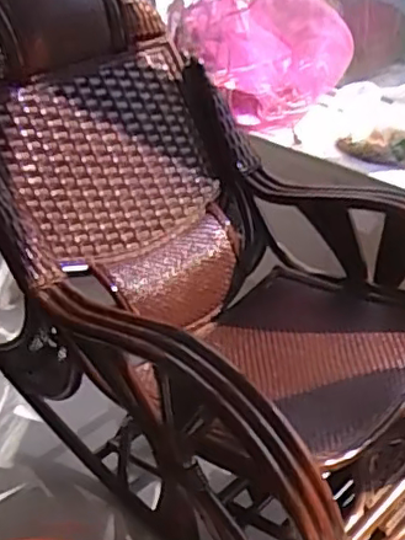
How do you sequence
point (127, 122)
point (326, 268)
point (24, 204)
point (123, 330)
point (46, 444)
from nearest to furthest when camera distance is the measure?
point (123, 330), point (24, 204), point (127, 122), point (326, 268), point (46, 444)

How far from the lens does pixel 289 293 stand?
4.822 ft

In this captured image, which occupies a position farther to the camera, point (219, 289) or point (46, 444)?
point (46, 444)

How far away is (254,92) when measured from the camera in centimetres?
159.9

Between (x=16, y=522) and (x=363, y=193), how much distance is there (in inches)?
38.42

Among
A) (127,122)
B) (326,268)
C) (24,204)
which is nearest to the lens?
(24,204)

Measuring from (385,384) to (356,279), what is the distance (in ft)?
1.129

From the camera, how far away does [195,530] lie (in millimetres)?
1347

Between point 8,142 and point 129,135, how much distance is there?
235 millimetres

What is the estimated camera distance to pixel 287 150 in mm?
1633

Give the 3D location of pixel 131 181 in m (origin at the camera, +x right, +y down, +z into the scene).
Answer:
(-0.131, -0.160, 1.353)

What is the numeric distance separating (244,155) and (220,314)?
12.90 inches

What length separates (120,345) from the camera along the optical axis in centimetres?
104.3

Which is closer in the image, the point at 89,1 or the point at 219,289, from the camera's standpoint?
the point at 89,1

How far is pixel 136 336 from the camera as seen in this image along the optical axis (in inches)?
40.72

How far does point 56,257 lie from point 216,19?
2.354 ft

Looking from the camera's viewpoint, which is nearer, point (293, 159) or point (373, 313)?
point (373, 313)

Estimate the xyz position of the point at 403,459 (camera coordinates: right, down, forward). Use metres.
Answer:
(0.351, 0.329, 1.167)

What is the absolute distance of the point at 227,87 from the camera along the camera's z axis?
1576 millimetres

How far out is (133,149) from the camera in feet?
4.402

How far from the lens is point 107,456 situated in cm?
147.7

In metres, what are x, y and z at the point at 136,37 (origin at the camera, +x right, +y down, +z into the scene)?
(-0.113, -0.401, 1.316)

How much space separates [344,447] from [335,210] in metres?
0.507
